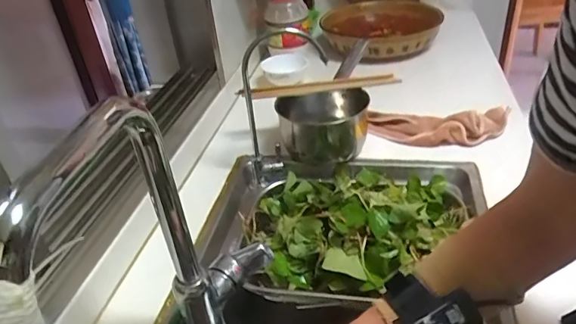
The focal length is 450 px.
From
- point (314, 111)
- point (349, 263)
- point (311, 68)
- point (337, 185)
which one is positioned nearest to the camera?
point (349, 263)

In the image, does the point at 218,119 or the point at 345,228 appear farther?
the point at 218,119

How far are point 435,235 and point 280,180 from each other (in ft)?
0.92

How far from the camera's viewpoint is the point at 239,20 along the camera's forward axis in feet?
3.62

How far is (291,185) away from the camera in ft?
2.48

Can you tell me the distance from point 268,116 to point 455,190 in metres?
0.36

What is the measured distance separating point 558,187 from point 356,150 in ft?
1.32

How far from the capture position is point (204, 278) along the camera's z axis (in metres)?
0.47

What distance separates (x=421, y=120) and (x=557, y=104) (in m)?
0.51

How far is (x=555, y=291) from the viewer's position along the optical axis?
0.49 m

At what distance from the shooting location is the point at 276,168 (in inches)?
30.16

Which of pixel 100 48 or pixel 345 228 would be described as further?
pixel 100 48

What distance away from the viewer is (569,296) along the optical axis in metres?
0.48

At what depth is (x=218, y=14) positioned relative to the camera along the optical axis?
0.99m

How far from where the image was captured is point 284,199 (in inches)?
29.74

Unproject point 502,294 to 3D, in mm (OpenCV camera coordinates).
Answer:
(186, 115, 388)

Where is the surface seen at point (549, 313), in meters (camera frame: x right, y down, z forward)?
(0.286, 0.165, 0.488)

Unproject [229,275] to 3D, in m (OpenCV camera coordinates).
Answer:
(-0.068, 0.130, 0.514)

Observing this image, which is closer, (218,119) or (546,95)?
(546,95)

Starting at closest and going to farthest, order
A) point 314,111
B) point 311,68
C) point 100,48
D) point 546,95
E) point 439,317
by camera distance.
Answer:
point 546,95 < point 439,317 < point 314,111 < point 311,68 < point 100,48

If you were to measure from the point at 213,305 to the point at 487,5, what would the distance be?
136.9 cm

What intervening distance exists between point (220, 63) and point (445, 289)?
778 mm

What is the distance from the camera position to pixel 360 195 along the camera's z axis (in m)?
0.63
